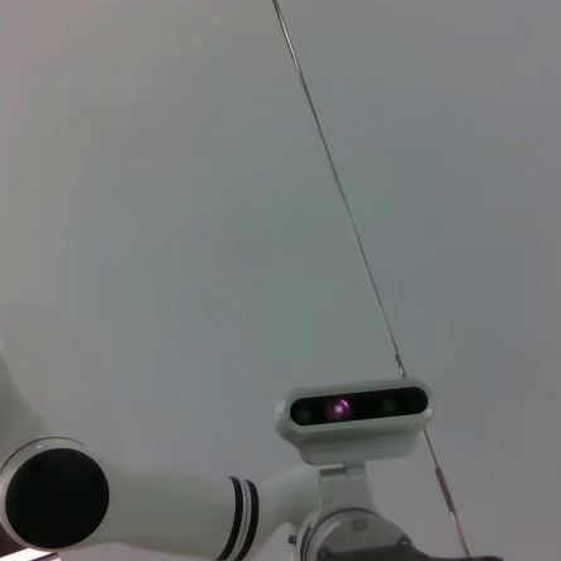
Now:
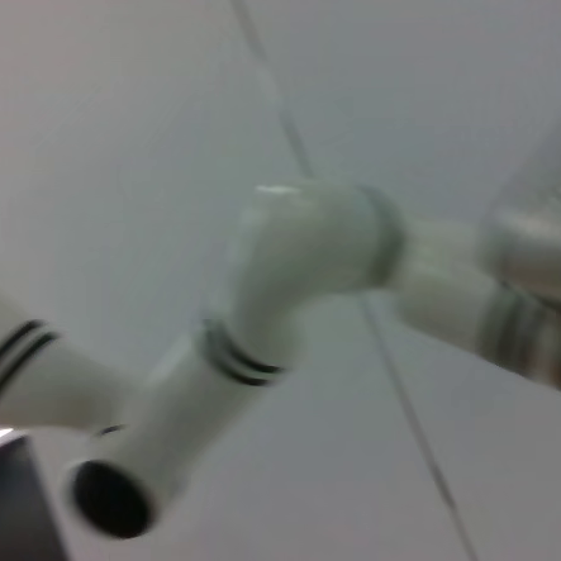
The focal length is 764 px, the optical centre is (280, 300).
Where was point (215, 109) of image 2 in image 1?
[229, 66]
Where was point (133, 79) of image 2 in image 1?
[143, 26]
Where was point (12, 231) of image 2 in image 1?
[3, 183]
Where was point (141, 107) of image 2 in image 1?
[149, 57]
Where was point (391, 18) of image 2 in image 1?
out of view
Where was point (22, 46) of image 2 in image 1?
out of view
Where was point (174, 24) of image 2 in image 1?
out of view
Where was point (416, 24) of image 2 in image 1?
out of view
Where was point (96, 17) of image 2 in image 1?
out of view
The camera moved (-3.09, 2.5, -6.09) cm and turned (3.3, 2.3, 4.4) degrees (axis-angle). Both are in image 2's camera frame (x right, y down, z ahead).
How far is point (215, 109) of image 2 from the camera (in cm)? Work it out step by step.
Same point in image 1: (229, 66)
Lens distortion: small
With the camera's turn undone = (229, 66) rotated by (-3.3, -2.3, -4.4) degrees = (183, 118)
Parallax in x = 183 - 215 = -32 px
Pixels from centre = 183 - 280 = -97 px
Depth = (focal length * move right - pixels from centre * move ahead) / parallax = (764 * (-3.09) - (-97) * (-6.09)) / (-32) = (-2360.76 - 590.73) / (-32) = -2951.49 / (-32) = 92.2 cm
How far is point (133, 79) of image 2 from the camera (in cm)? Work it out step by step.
Same point in image 1: (143, 26)
Lens distortion: small
With the camera's turn undone = (143, 26) rotated by (-3.3, -2.3, -4.4) degrees = (95, 85)
Parallax in x = 95 - 133 = -38 px
Pixels from centre = 95 - 280 = -185 px
Depth = (focal length * move right - pixels from centre * move ahead) / parallax = (764 * (-3.09) - (-185) * (-6.09)) / (-38) = (-2360.76 - 1126.65) / (-38) = -3487.41 / (-38) = 91.8 cm
